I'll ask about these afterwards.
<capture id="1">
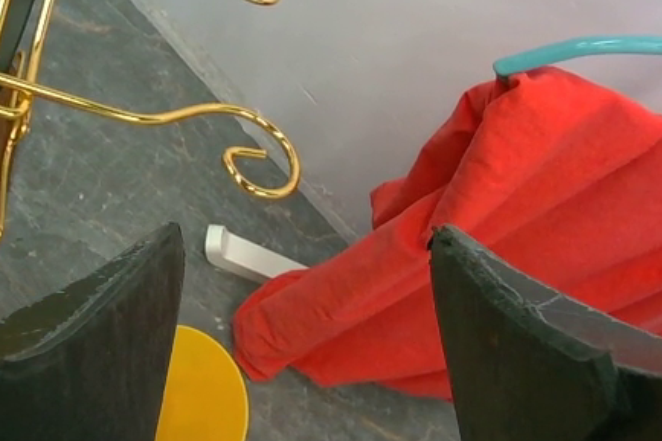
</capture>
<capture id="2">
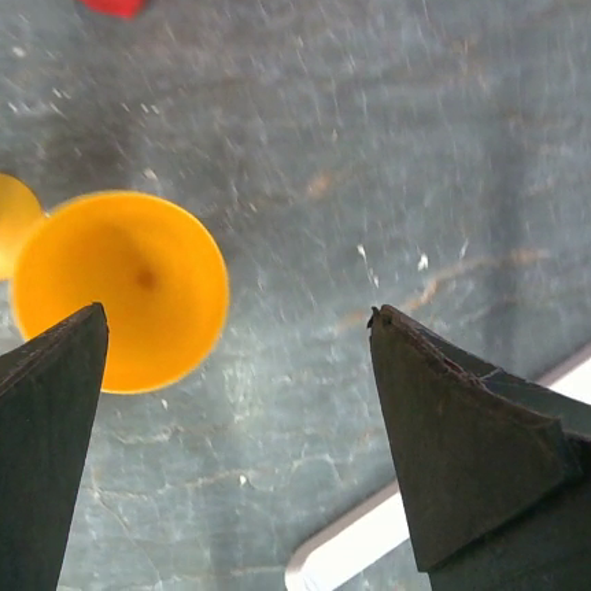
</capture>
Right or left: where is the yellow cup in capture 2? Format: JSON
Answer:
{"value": "left"}
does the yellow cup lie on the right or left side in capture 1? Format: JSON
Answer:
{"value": "left"}
